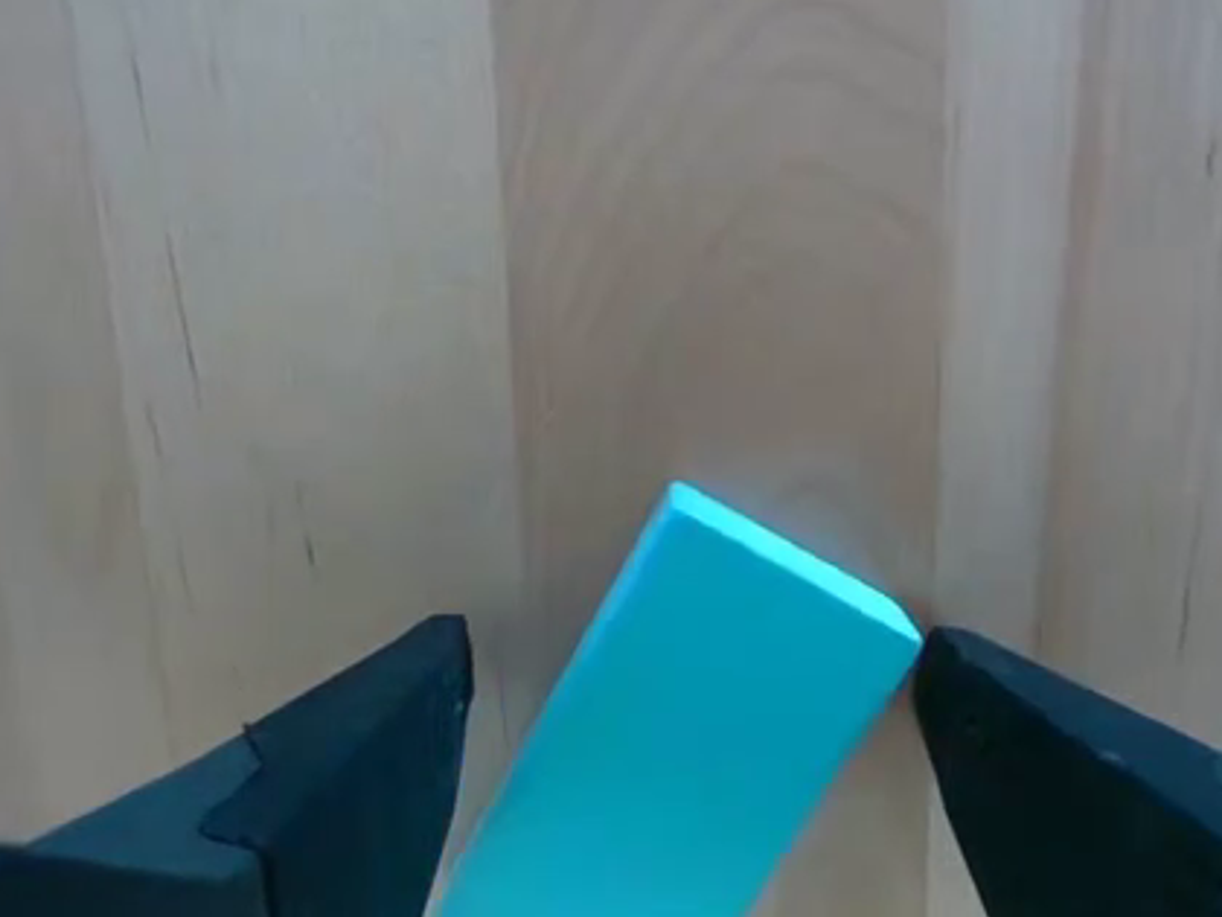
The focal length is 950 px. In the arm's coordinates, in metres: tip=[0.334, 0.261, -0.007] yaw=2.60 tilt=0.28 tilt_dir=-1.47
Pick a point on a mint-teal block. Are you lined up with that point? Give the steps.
Mint-teal block: at (676, 755)
Where the gripper would land: (700, 667)
Offset right in the image ≈ -0.001 m
Offset up in the image ≈ -0.006 m
Image right, in the arm's axes = (cos(yaw), sin(yaw)) = (cos(2.60), sin(2.60)) = (-0.857, 0.516)
Image up, in the arm's axes = (-sin(yaw), cos(yaw)) = (-0.516, -0.857)
Move = offset right · image right + offset up · image up = -0.001 · (-0.857, 0.516) + (-0.006) · (-0.516, -0.857) = (0.004, 0.005) m
New position = tip + move = (0.334, 0.261) + (0.004, 0.005) = (0.338, 0.266) m
Length of the move = √(0.004² + 0.005²) = 0.006 m
Lined up (within 0.02 m)? 0.006 < 0.02, so yes
